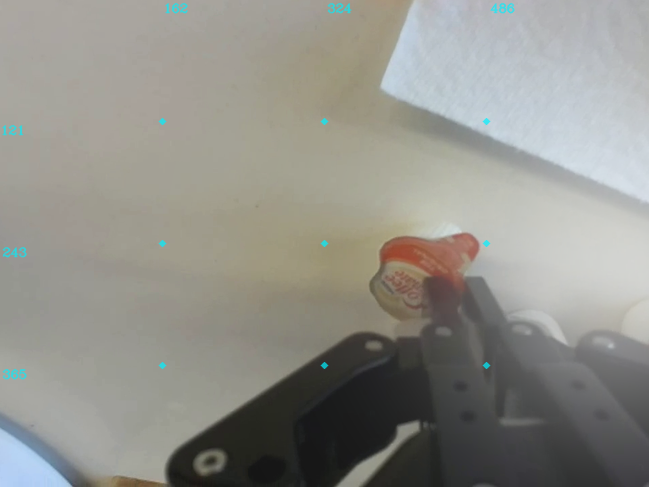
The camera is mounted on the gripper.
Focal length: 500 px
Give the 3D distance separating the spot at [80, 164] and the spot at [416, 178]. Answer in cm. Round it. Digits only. 14
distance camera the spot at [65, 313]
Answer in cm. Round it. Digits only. 25
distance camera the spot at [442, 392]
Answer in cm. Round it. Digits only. 9
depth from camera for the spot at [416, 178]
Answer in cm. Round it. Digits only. 19
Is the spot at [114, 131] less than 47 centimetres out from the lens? Yes.
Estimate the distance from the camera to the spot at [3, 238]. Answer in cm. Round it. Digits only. 24
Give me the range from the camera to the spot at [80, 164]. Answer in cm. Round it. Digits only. 21
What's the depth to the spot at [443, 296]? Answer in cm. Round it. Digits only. 15
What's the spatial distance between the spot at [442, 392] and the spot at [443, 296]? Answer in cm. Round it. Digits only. 6
